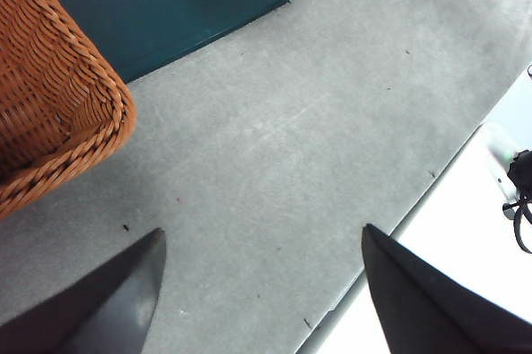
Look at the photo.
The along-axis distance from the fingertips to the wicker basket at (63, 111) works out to 18cm.
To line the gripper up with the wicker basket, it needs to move 15cm left.
